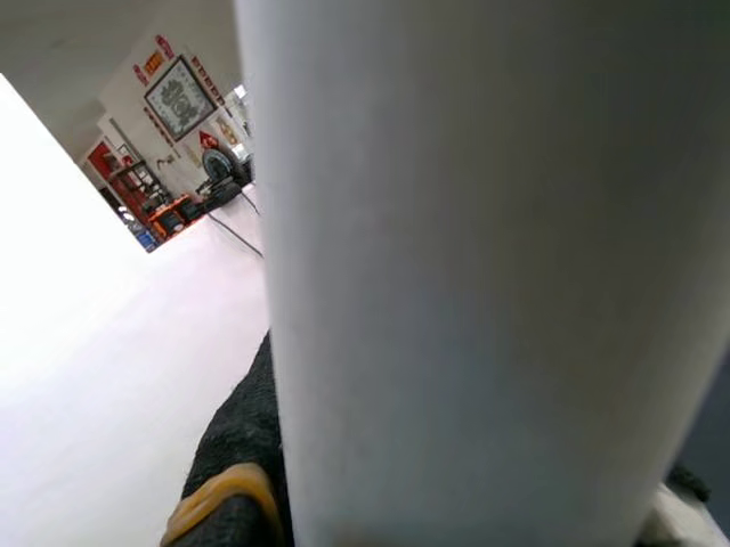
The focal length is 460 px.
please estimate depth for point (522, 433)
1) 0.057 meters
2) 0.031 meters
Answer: 1
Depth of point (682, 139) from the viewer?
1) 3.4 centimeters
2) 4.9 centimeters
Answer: 2
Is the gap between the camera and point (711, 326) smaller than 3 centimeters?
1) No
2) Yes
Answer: 1
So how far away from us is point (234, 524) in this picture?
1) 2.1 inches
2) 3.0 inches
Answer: 1
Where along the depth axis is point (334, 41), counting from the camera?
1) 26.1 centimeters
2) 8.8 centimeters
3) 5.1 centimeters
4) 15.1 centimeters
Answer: 3
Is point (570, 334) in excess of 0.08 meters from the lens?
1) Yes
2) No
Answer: 2
